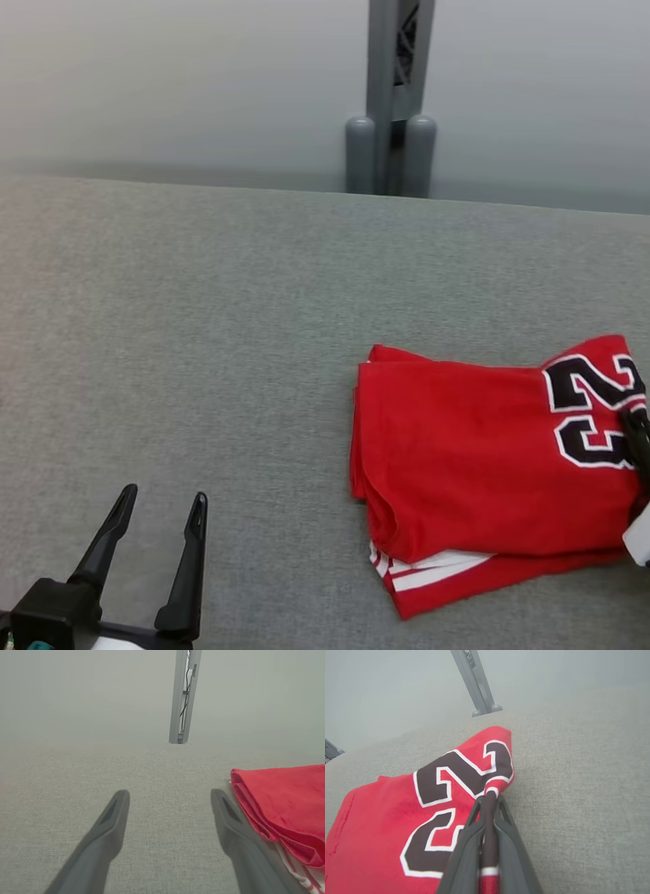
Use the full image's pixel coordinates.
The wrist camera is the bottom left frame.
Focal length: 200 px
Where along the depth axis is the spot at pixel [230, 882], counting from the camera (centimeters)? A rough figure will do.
about 17 cm
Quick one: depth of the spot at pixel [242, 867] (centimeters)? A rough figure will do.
about 7 cm
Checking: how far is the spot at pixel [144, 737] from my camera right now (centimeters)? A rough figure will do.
about 75 cm
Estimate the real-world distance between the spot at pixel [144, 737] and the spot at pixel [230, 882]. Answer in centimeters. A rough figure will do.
about 63 cm
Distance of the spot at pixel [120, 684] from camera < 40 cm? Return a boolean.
false
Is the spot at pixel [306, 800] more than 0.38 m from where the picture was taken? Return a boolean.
false
